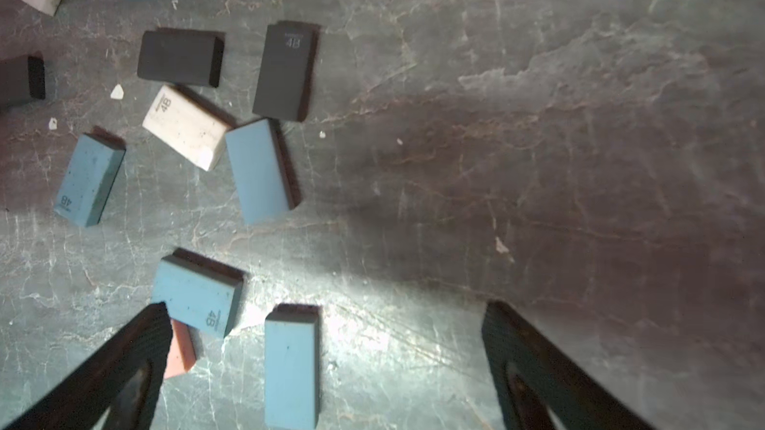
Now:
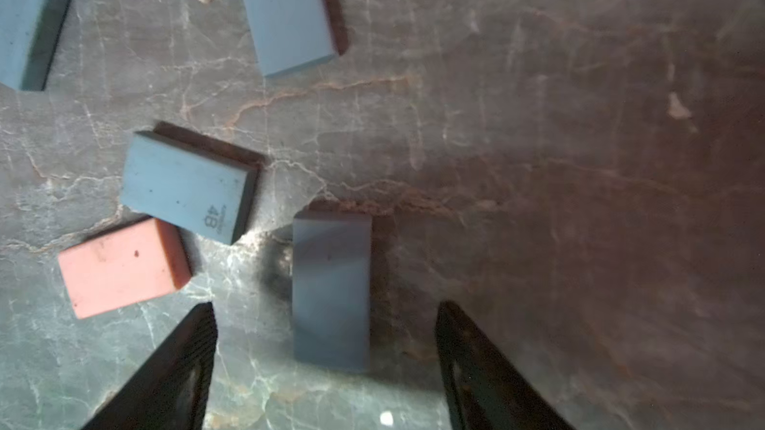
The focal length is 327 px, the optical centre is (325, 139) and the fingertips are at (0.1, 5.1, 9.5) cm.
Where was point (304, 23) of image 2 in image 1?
[271, 191]
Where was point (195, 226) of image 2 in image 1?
[199, 325]
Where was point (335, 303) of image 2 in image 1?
[293, 380]
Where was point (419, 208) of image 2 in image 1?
[349, 311]
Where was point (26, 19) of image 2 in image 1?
[93, 181]
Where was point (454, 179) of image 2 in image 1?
[370, 290]
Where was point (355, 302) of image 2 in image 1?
[306, 379]
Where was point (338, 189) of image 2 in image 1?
[296, 296]
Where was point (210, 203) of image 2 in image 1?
[210, 308]
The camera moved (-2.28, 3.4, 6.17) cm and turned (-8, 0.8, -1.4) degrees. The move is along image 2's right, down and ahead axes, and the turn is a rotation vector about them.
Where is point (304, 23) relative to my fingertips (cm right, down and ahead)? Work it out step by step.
Match in image 1: (271, 191)
Lens distortion: small, but non-square pixels can throw off triangulation
Estimated depth ≈ 10.0 cm
Right of the camera ≈ -0.6 cm
Down from the camera ≈ -3.3 cm
Offset = (right, down, depth) - fingertips = (-0.6, -3.3, 10.0) - (0.1, 5.1, 9.5) = (-0.7, -8.4, 0.5) cm
Would the fingertips close on that exact spot? no
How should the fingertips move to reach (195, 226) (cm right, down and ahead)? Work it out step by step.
Match in image 1: (199, 325)
Lens distortion: small, but non-square pixels can throw off triangulation
Estimated depth ≈ 11.0 cm
Right of the camera ≈ -4.4 cm
Down from the camera ≈ 2.7 cm
Offset = (right, down, depth) - fingertips = (-4.4, 2.7, 11.0) - (0.1, 5.1, 9.5) = (-4.5, -2.4, 1.5) cm
Would the fingertips close on that exact spot? no
